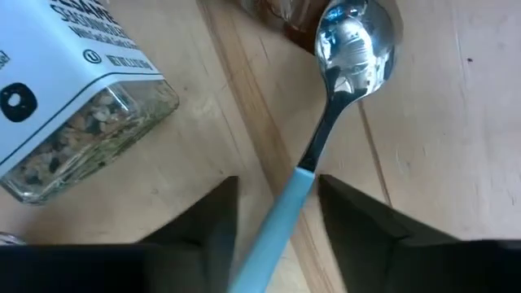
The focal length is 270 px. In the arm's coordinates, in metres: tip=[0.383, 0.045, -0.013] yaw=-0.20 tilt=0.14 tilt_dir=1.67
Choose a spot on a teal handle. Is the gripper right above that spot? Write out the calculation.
Teal handle: at (250, 282)
Where the gripper would land: (284, 189)
Gap right in the picture ≈ -0.012 m
Gap up in the picture ≈ -0.025 m
Picture right, in the arm's axes = (cos(yaw), sin(yaw)) = (cos(-0.20), sin(-0.20)) = (0.980, -0.199)
Picture up, in the arm's axes = (-sin(yaw), cos(yaw)) = (0.199, 0.980)
Move = gap right * picture right + gap up * picture up = -0.012 * (0.980, -0.199) + (-0.025) * (0.199, 0.980) = (-0.017, -0.022) m
New position = tip + move = (0.383, 0.045) + (-0.017, -0.022) = (0.366, 0.023) m
Length of the move = sqrt((-0.017)^2 + (-0.022)^2) = 0.028 m
Lined up (within 0.02 m)? 0.028 >= 0.02, so no
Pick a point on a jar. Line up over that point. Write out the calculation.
Jar: at (69, 133)
Where the gripper would land: (284, 189)
Gap right in the picture ≈ -0.049 m
Gap up in the picture ≈ 0.032 m
Picture right, in the arm's axes = (cos(yaw), sin(yaw)) = (cos(-0.20), sin(-0.20)) = (0.980, -0.199)
Picture up, in the arm's axes = (-sin(yaw), cos(yaw)) = (0.199, 0.980)
Move = gap right * picture right + gap up * picture up = -0.049 * (0.980, -0.199) + 0.032 * (0.199, 0.980) = (-0.042, 0.041) m
New position = tip + move = (0.383, 0.045) + (-0.042, 0.041) = (0.341, 0.086) m
Length of the move = sqrt((-0.042)^2 + 0.041^2) = 0.059 m
Lined up already (within 0.02 m)? 0.059 >= 0.02, so no
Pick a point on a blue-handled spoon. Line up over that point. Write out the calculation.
Blue-handled spoon: at (356, 37)
Where the gripper would land: (284, 189)
Gap right in the picture ≈ 0.019 m
Gap up in the picture ≈ 0.056 m
Picture right, in the arm's axes = (cos(yaw), sin(yaw)) = (cos(-0.20), sin(-0.20)) = (0.980, -0.199)
Picture up, in the arm's axes = (-sin(yaw), cos(yaw)) = (0.199, 0.980)
Move = gap right * picture right + gap up * picture up = 0.019 * (0.980, -0.199) + 0.056 * (0.199, 0.980) = (0.030, 0.051) m
New position = tip + move = (0.383, 0.045) + (0.030, 0.051) = (0.413, 0.096) m
Length of the move = sqrt(0.030^2 + 0.051^2) = 0.059 m
Lined up already (within 0.02 m)? 0.059 >= 0.02, so no
